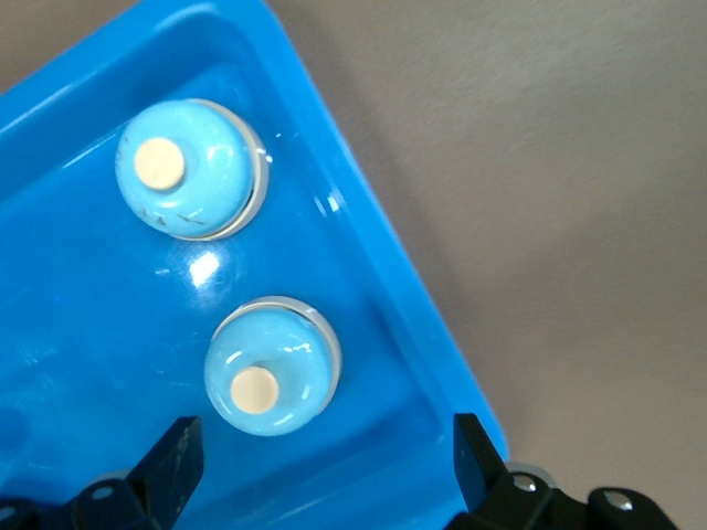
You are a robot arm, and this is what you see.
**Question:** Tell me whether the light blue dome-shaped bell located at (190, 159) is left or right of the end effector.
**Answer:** Left

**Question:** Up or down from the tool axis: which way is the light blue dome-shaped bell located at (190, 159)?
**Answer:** Up

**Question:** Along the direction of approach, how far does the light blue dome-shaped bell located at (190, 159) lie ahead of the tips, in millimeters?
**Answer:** ~19 millimeters

